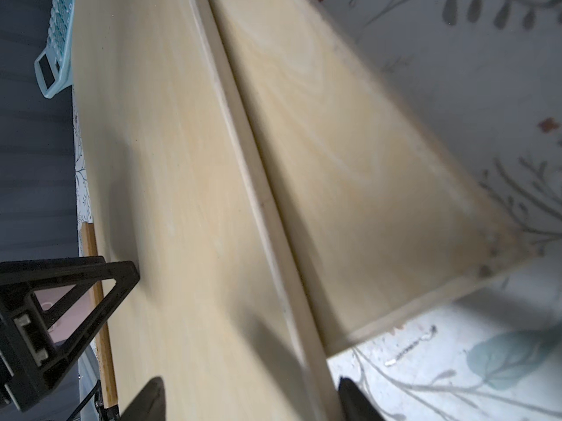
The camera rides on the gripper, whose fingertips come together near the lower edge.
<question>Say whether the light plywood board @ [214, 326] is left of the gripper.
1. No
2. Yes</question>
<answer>2</answer>
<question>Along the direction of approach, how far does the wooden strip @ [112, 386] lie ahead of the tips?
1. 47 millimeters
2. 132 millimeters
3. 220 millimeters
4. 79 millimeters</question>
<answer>2</answer>
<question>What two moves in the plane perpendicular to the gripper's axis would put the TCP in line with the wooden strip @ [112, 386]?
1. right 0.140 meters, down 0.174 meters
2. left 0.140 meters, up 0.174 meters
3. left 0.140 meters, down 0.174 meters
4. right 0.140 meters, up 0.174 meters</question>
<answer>3</answer>
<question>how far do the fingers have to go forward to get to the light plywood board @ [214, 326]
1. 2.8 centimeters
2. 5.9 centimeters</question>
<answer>1</answer>
